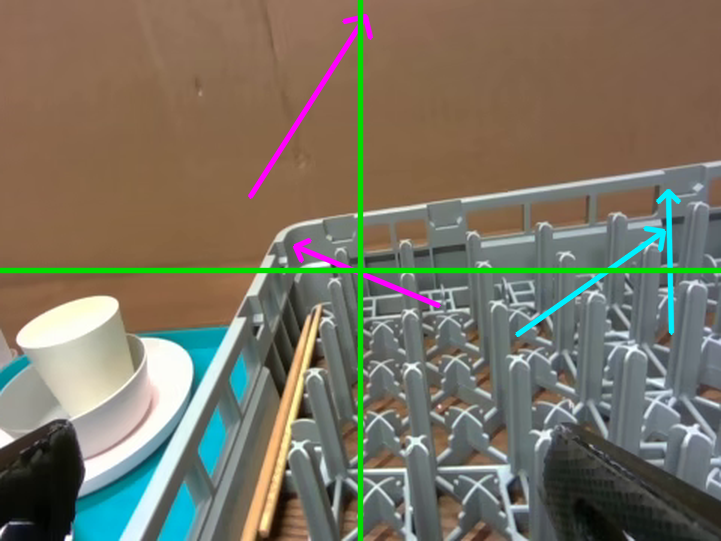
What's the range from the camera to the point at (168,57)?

Its depth is about 21.5 inches.

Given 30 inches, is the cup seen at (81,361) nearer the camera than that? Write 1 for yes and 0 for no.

1

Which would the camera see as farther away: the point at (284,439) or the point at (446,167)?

The farther one is the point at (446,167).

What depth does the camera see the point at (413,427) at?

Looks like 10.8 inches.

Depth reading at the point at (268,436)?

Depth: 12.3 inches.

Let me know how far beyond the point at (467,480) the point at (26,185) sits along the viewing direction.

About 14.2 inches.

